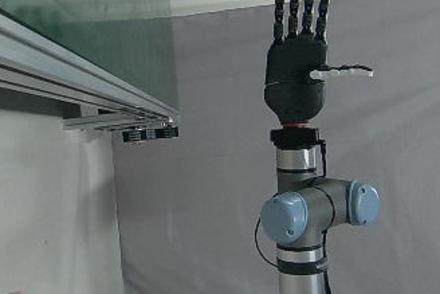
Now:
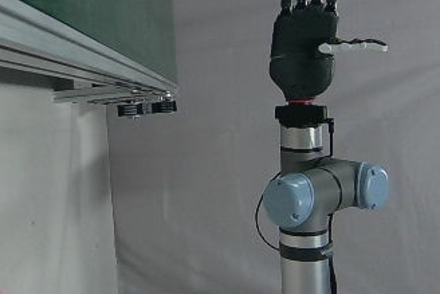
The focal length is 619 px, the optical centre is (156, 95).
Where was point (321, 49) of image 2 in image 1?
[312, 75]
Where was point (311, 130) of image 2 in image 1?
[305, 152]
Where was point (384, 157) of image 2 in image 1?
[378, 178]
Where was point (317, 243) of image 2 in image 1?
[312, 258]
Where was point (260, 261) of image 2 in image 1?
[262, 280]
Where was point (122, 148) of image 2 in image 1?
[127, 173]
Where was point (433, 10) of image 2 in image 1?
[420, 36]
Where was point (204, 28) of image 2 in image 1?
[203, 58]
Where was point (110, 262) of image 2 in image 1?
[117, 284]
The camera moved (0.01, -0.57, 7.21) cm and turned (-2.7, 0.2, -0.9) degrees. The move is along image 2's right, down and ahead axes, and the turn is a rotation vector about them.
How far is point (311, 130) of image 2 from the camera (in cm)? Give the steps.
Match in image 1: (305, 152)
Lens distortion: small
Corrected for the turn = (305, 152) rotated by (2.7, -0.2, 0.9) degrees = (302, 125)
Shift in x = 302 - 311 = -9 px, too small to triangulate
Depth by eye: about 105.8 cm
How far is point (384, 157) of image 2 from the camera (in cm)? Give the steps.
Match in image 1: (378, 178)
Lens distortion: small
Corrected for the turn = (378, 178) rotated by (2.7, -0.2, 0.9) degrees = (373, 152)
Shift in x = 373 - 384 = -11 px
Pixels from centre = 373 - 156 = 217 px
Depth = (focal length * move right - pixels from centre * move ahead) / shift = (619 * 0.01 - 217 * 7.21) / (-11) = (6.19 - 1564.57) / (-11) = -1558.38 / (-11) = 141.7 cm
